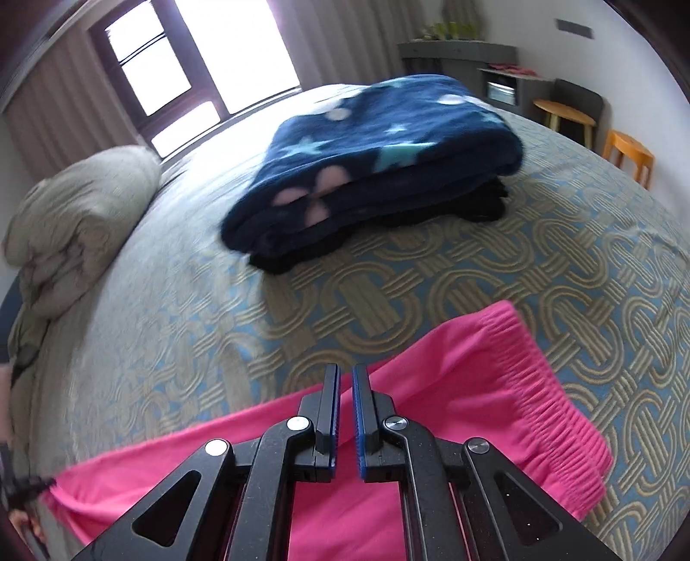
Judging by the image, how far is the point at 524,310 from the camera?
0.552ft

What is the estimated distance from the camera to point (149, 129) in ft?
4.26

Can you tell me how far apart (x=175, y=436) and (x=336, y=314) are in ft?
0.63

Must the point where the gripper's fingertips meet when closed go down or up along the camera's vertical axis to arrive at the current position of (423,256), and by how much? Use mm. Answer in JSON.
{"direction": "up", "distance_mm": 78}

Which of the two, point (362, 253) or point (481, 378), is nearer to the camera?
point (481, 378)

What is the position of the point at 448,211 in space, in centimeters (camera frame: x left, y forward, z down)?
(-10.0, 23.7, -9.0)

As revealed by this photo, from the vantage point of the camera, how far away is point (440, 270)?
0.691 ft

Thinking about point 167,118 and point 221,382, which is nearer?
point 221,382

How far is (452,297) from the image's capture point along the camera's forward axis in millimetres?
194

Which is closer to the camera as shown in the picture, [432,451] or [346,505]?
[432,451]

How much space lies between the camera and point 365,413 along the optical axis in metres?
0.08

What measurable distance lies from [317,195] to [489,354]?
0.17 meters

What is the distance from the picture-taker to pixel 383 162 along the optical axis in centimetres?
18.7

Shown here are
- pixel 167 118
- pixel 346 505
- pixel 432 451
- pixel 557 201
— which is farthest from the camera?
pixel 167 118

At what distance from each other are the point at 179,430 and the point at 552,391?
301 millimetres

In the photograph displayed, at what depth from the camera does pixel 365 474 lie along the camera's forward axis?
0.216ft

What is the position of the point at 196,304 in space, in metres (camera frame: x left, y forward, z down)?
(0.180, 0.283, 0.001)

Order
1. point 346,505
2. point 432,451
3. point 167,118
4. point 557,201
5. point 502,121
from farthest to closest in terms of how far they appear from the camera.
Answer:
point 167,118 → point 557,201 → point 502,121 → point 346,505 → point 432,451

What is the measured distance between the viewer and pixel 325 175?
193mm

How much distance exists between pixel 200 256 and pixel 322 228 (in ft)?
0.72

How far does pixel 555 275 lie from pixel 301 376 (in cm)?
22.6

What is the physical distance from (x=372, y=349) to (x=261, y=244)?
13.2 centimetres

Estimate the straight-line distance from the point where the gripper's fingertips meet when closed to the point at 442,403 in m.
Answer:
0.07

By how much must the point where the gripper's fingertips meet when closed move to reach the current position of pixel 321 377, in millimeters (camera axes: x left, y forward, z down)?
(19, 59, 17)

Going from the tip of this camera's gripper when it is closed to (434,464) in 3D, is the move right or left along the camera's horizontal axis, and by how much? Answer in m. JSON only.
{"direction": "right", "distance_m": 0.022}

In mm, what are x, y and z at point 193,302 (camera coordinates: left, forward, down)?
(186, 287, -1)

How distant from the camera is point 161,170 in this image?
32.02 inches
